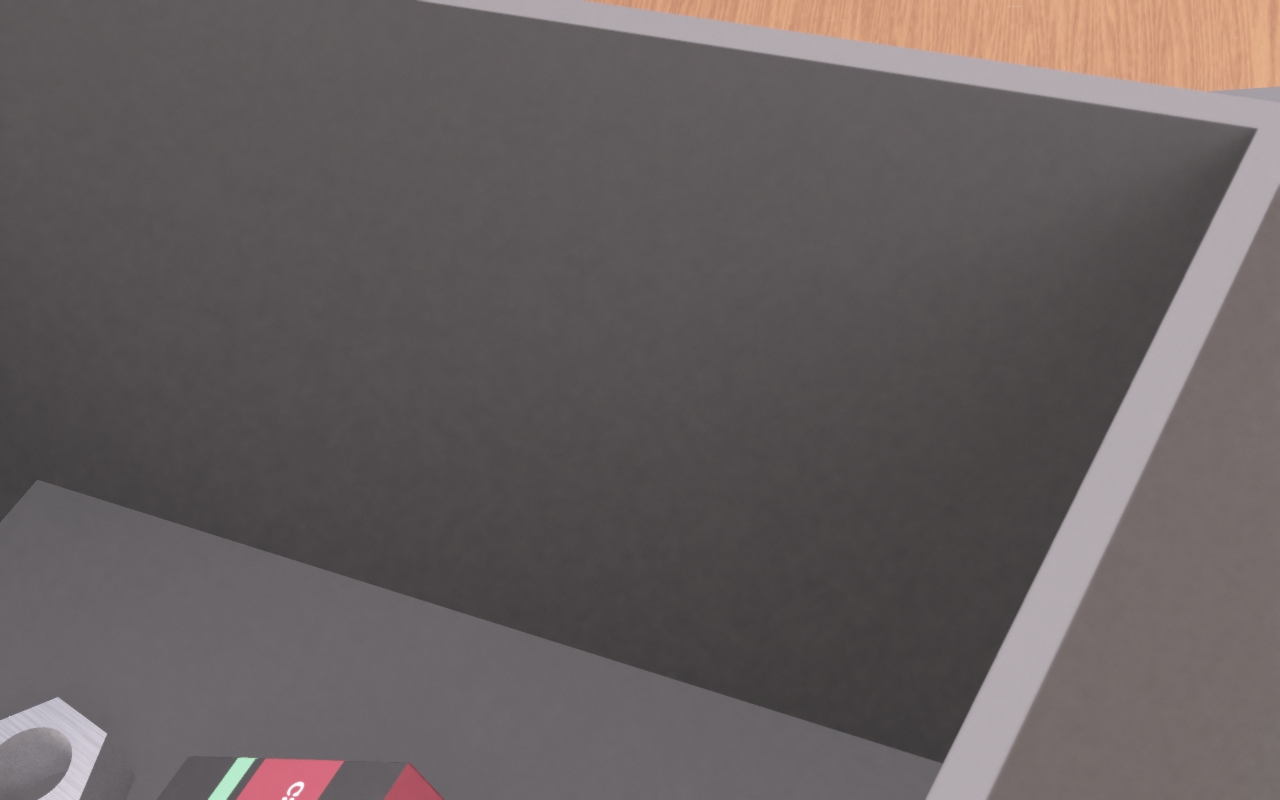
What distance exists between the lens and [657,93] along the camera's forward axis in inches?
15.77

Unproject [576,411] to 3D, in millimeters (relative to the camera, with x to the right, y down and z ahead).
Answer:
(-15, 3, 492)

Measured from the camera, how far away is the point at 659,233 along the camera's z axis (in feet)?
1.412

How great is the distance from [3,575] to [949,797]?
44.2cm

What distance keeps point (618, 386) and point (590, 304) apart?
0.025 m

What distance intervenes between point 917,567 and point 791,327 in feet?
0.235

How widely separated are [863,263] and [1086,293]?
0.147 feet

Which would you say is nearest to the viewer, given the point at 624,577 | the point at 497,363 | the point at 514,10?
the point at 514,10

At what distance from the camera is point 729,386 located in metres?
0.456

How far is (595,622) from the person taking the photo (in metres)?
0.561

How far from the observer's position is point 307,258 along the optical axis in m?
0.501

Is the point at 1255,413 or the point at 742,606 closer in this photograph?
the point at 1255,413

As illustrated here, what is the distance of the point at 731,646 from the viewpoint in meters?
0.535

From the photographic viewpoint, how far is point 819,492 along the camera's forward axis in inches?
18.45

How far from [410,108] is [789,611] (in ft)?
0.507

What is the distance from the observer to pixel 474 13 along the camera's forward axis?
409 millimetres

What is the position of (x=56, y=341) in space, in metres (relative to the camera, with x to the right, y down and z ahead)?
(-0.162, -0.016, 0.594)

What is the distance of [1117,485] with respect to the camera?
0.294 metres

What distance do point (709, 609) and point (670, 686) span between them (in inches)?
1.64

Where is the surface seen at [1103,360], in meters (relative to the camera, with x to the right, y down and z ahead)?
(0.085, -0.007, 0.394)

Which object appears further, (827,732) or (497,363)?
(827,732)

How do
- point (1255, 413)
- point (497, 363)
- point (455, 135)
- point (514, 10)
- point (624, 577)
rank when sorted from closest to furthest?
point (1255, 413), point (514, 10), point (455, 135), point (497, 363), point (624, 577)

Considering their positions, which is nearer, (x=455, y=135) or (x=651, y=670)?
(x=455, y=135)
